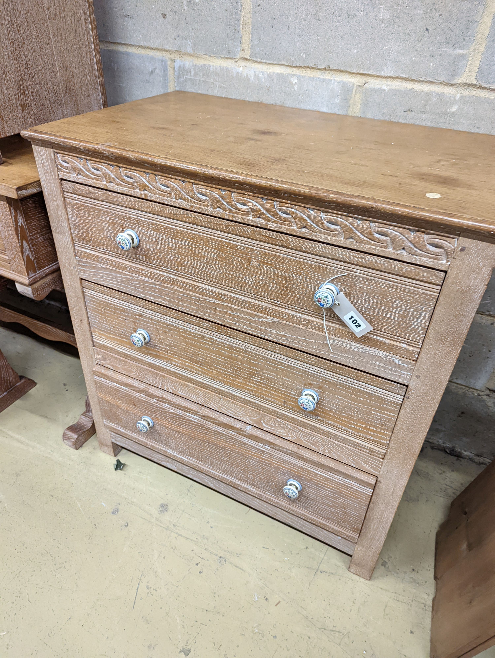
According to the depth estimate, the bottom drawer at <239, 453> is 1.134 m from the camera.
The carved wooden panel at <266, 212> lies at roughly 0.788 m from the camera.
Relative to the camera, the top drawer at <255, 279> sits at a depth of 0.863 m.
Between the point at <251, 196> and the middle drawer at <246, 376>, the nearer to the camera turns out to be the point at <251, 196>.
